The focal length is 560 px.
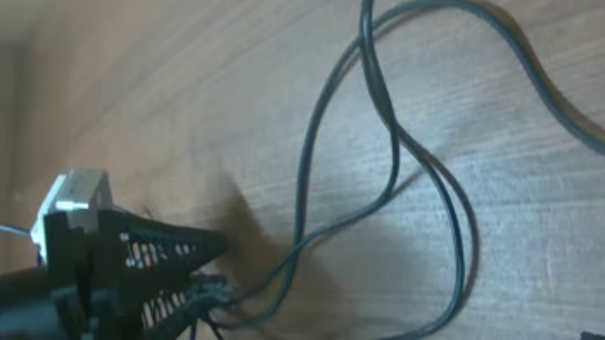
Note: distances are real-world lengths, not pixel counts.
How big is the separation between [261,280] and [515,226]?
184 millimetres

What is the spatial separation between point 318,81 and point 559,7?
146mm

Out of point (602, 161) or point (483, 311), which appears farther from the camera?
point (483, 311)

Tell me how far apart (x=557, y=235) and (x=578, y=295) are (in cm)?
2.3

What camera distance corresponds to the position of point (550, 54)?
218 millimetres

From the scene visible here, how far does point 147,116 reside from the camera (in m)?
0.523

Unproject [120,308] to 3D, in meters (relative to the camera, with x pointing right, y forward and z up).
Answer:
(-0.095, 0.296, -0.072)

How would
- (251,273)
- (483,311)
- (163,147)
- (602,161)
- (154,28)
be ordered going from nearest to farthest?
(602,161) < (483,311) < (251,273) < (163,147) < (154,28)

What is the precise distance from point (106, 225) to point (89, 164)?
1.144 ft

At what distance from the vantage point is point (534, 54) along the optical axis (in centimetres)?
22.4

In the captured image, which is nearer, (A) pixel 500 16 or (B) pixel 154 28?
(A) pixel 500 16

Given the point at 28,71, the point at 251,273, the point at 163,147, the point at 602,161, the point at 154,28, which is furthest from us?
the point at 28,71

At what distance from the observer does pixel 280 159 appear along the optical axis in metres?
0.355

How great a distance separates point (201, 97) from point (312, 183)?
15.8 centimetres

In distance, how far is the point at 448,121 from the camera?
0.839ft

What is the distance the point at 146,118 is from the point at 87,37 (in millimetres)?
231

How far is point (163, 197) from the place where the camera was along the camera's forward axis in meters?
0.487

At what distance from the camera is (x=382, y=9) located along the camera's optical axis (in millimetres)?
292

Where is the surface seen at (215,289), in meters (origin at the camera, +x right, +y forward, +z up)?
(-0.059, 0.383, -0.081)

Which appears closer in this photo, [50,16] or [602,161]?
[602,161]

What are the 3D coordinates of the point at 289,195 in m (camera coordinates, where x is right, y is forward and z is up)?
(-0.008, 0.346, -0.016)

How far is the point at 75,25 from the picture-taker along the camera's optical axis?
2.398 ft

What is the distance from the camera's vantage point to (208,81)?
436 millimetres
